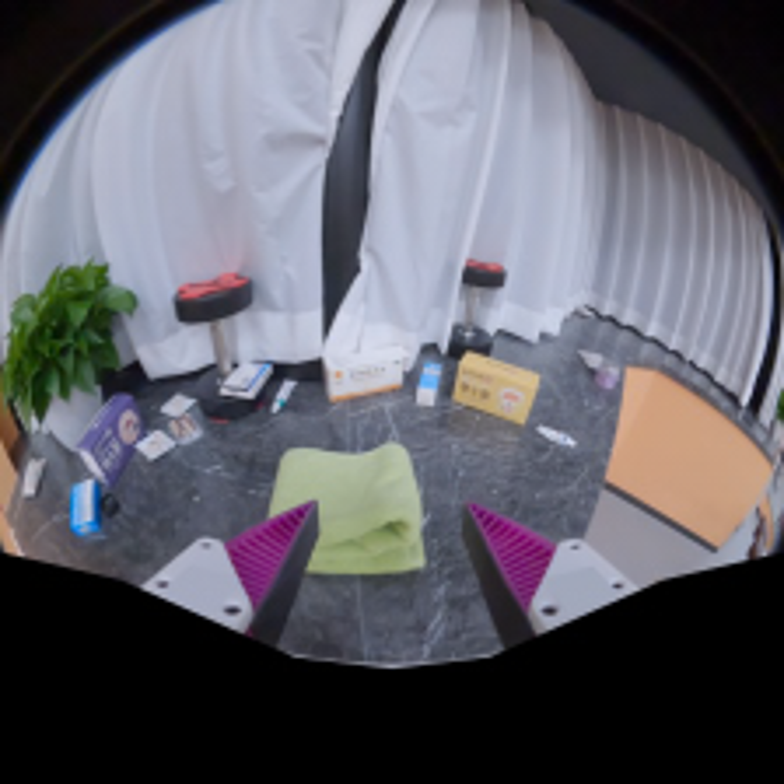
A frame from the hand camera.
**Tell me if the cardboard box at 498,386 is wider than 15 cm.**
no

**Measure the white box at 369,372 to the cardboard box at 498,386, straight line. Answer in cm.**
Somewhere around 27.1 cm.

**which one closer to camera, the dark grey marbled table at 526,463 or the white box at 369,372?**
The dark grey marbled table is in front.

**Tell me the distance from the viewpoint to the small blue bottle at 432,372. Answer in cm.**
The small blue bottle at 432,372 sits about 68.5 cm away.

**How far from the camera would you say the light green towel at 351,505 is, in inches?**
14.5 in.

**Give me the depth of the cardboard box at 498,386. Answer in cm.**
Close to 60.2 cm.

